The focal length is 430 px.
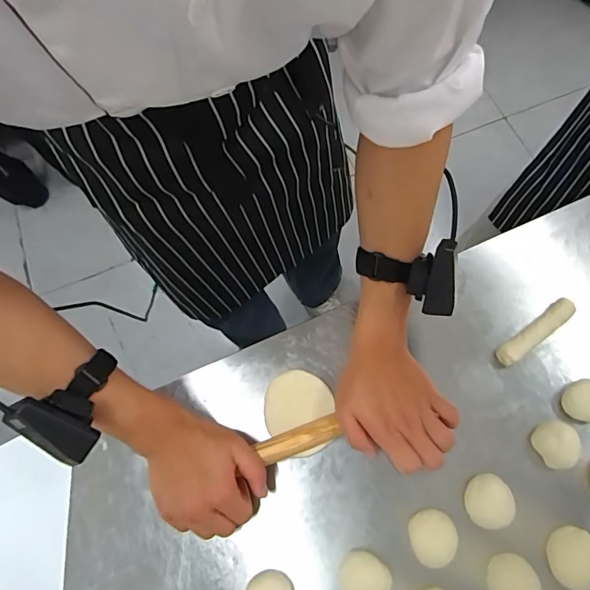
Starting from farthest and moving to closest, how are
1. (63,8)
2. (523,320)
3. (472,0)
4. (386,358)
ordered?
(523,320) → (386,358) → (472,0) → (63,8)

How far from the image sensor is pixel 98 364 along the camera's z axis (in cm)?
43.2

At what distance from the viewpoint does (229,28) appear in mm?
257

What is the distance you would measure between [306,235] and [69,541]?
603 millimetres

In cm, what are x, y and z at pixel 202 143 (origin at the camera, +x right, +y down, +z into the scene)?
(-10.3, -17.2, 51.2)

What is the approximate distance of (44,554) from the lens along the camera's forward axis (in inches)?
19.27

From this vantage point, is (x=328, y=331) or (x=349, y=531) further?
(x=328, y=331)

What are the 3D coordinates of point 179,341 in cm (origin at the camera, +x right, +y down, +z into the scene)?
(-35.7, 14.9, 139.3)

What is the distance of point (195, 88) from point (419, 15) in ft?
0.512

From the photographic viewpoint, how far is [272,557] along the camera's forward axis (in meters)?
0.453

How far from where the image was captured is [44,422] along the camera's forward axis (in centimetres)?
37.8

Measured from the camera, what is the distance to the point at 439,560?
0.419 m

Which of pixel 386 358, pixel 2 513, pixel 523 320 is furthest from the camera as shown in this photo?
pixel 523 320

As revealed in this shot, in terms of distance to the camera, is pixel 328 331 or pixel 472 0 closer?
pixel 472 0

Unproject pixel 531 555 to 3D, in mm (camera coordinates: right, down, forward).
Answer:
(244, 268, 413)

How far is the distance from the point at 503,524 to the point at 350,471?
16.6 centimetres

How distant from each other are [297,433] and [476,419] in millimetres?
205

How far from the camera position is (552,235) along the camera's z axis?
575mm

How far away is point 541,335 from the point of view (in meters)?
0.482

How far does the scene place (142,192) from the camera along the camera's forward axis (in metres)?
0.553

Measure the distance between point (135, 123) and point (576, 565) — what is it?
62.8 cm

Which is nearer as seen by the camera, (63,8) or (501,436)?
(63,8)

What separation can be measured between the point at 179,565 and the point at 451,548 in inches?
11.41
